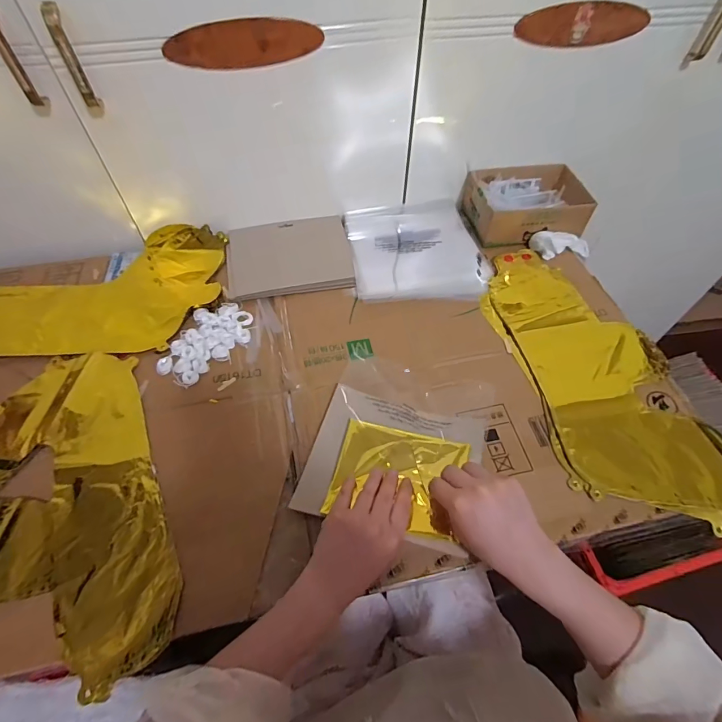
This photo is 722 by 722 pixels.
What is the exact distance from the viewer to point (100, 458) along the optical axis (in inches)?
18.61

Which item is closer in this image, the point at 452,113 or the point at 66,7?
the point at 66,7

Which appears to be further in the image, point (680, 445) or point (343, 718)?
point (680, 445)

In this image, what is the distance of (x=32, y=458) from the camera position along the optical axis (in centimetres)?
47.5

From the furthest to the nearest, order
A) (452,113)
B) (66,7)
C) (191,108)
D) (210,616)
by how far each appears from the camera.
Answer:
(452,113) > (191,108) > (66,7) > (210,616)

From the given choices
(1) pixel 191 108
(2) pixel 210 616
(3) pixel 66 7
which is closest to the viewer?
(2) pixel 210 616

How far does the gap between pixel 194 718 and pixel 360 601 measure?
0.878 ft

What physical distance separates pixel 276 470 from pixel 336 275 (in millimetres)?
324

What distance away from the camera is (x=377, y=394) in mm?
533

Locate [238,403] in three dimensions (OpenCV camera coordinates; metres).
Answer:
(-0.158, 0.054, 0.529)

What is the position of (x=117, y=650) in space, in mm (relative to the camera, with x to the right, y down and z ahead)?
(-224, 266, 377)

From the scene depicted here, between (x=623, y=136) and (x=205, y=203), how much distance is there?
1.07m

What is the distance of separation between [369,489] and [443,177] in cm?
55.5

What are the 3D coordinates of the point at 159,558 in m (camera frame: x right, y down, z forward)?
(-0.207, 0.204, 0.422)

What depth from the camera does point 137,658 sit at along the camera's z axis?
374 mm

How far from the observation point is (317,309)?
0.61m

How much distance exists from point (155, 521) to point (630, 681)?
45.9cm

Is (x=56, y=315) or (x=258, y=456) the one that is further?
(x=56, y=315)

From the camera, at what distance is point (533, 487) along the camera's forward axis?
1.563ft

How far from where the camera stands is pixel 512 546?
355mm

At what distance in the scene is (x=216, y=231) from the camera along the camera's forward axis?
0.70 meters

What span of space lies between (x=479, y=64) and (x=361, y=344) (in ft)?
1.43

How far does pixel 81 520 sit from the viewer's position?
43.9cm
